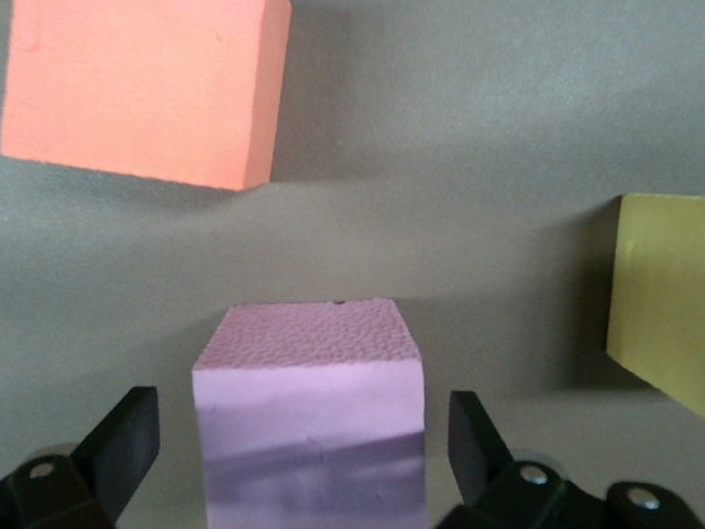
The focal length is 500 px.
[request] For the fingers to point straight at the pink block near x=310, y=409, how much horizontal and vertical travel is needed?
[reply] right: 0.2 in, then up: 0.7 in
